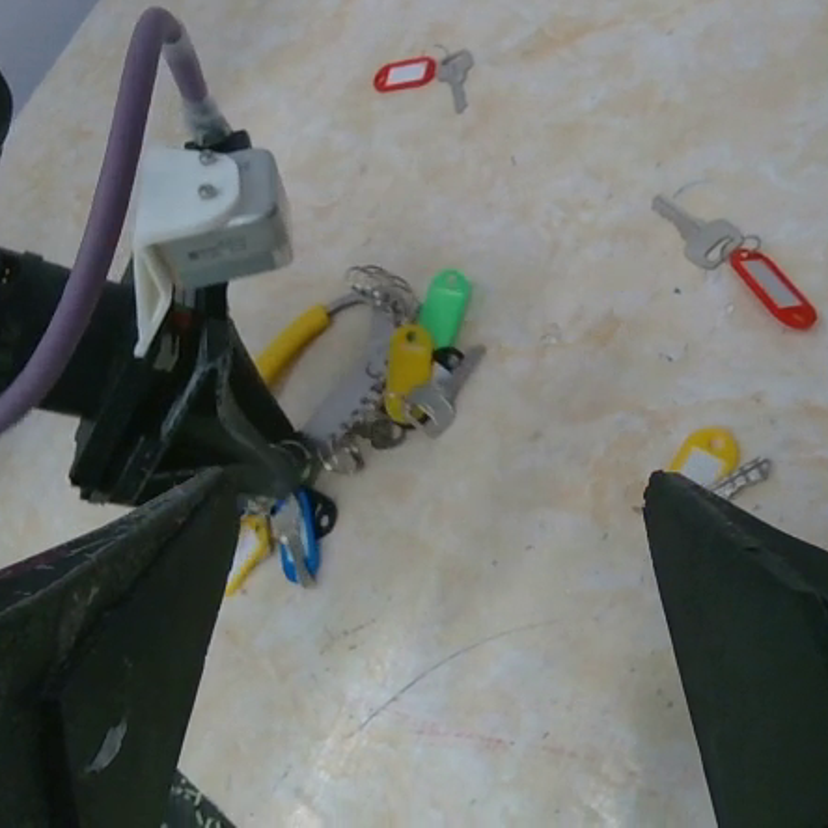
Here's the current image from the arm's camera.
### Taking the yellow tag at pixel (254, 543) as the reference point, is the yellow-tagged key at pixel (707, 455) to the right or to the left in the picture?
right

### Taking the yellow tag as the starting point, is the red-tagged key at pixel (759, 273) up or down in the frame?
up

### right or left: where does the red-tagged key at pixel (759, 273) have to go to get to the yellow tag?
left

